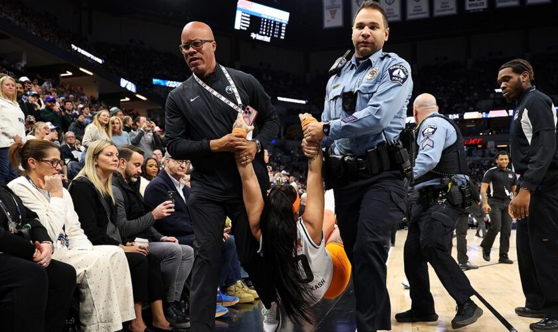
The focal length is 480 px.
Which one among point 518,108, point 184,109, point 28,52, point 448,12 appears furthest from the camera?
point 448,12

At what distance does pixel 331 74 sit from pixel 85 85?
736 inches

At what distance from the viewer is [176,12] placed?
25438mm

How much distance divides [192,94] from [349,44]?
2904 centimetres

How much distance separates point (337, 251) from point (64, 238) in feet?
6.32

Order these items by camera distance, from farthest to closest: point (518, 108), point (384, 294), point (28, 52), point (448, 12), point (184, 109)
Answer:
point (448, 12) > point (28, 52) > point (518, 108) > point (184, 109) > point (384, 294)

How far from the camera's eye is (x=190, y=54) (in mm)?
2951

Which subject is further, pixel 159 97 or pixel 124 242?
pixel 159 97

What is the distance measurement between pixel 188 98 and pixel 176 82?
23.3m

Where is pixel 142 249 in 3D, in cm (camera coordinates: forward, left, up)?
(380, 108, -66)

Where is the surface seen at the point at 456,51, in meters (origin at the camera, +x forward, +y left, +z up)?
(30.84, -11.42, 7.36)

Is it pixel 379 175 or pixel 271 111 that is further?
pixel 271 111

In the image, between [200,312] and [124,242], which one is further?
[124,242]

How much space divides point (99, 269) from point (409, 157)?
2134mm

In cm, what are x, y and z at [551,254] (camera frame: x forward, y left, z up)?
(347, -197, -64)

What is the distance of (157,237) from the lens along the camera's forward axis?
435cm

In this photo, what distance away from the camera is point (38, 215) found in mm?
3137

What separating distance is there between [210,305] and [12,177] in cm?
405

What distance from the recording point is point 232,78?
307cm

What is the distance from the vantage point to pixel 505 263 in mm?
7398

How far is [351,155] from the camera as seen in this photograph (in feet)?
9.00

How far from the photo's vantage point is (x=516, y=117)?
378 cm

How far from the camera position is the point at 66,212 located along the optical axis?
3398 millimetres
